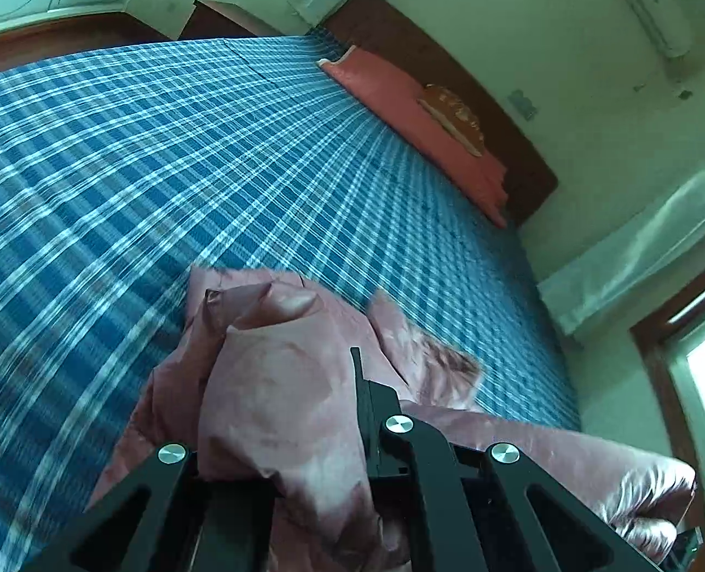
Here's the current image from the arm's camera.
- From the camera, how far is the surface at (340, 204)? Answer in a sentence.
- It's 50.7 cm away.
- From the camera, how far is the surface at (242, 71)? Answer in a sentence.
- It's 57.7 cm away.
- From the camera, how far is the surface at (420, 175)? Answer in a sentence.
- It's 93.5 cm away.
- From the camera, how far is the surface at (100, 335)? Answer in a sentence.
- It's 18.6 cm away.
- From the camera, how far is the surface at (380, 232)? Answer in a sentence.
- It's 54.2 cm away.
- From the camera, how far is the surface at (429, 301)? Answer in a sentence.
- It's 52.4 cm away.
